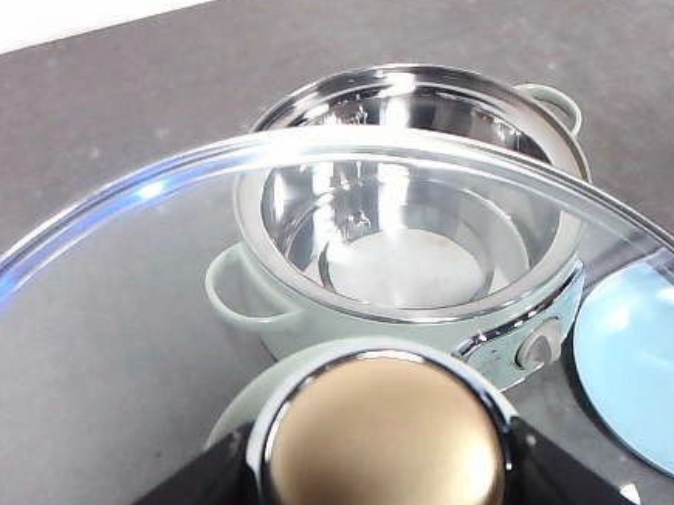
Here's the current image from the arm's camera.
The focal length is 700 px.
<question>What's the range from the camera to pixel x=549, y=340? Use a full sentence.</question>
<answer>The camera sees pixel x=549, y=340 at a depth of 42.8 cm.</answer>
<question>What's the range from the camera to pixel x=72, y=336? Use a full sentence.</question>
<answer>The camera sees pixel x=72, y=336 at a depth of 56.8 cm.</answer>
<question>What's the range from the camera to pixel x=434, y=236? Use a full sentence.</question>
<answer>The camera sees pixel x=434, y=236 at a depth of 51.5 cm.</answer>
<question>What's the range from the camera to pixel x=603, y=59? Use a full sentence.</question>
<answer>The camera sees pixel x=603, y=59 at a depth of 76.2 cm.</answer>
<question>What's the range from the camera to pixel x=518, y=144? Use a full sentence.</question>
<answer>The camera sees pixel x=518, y=144 at a depth of 52.7 cm.</answer>
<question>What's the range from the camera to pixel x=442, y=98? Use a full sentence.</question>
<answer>The camera sees pixel x=442, y=98 at a depth of 55.2 cm.</answer>
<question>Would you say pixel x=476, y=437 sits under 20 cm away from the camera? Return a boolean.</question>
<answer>True</answer>
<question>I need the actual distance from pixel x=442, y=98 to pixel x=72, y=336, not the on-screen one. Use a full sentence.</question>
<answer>The real-world distance between pixel x=442, y=98 and pixel x=72, y=336 is approximately 34.6 cm.</answer>
